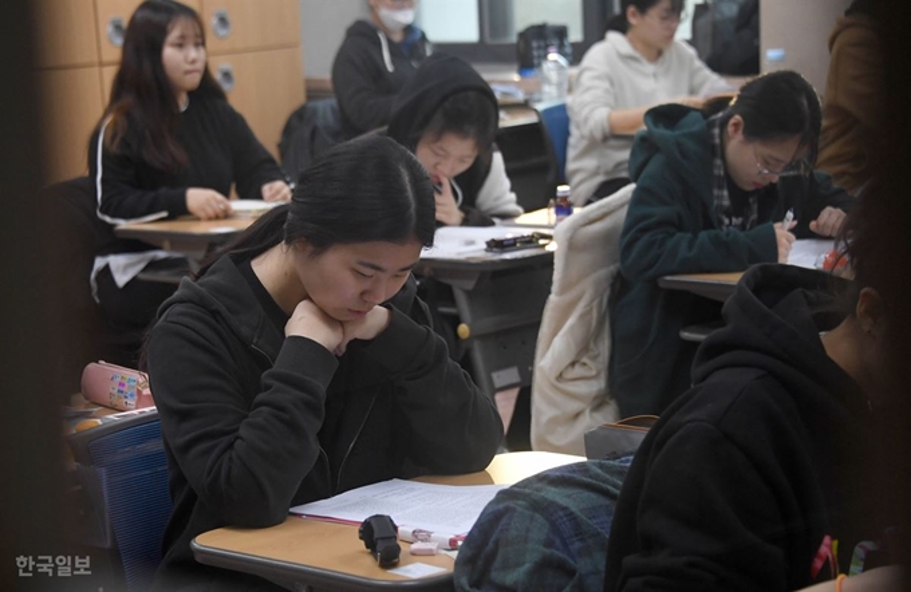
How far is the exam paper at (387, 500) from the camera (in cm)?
165.8
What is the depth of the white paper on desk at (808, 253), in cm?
294.7
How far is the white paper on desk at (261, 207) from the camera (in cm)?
410.5
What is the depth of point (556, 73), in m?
6.281
